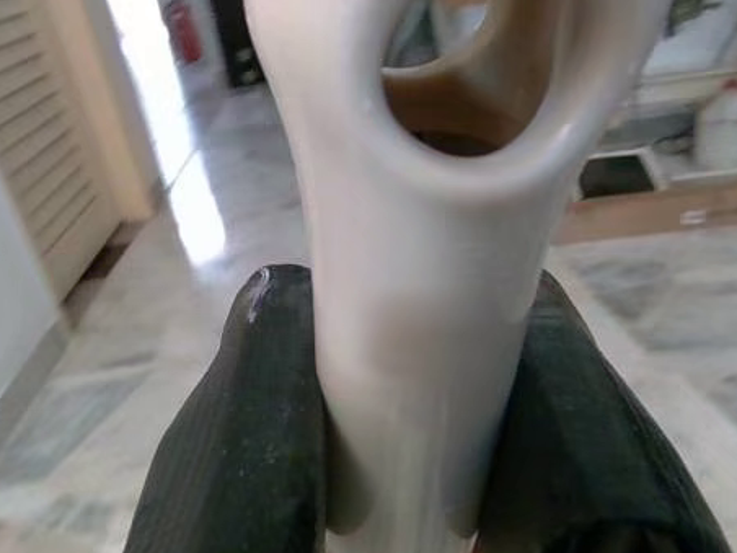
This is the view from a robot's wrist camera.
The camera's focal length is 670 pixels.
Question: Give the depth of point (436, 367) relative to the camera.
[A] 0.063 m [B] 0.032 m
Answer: A

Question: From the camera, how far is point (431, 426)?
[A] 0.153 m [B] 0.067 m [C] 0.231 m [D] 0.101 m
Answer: B

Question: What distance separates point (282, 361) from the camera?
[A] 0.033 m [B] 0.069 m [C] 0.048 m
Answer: B

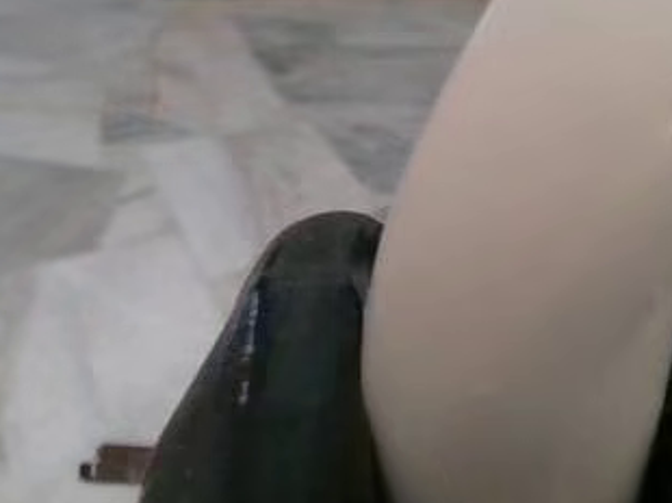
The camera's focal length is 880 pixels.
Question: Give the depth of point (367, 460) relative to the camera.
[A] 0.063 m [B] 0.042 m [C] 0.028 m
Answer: A

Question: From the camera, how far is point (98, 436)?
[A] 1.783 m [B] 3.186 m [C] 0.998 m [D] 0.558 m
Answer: C

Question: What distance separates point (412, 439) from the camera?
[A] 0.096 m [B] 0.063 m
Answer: B

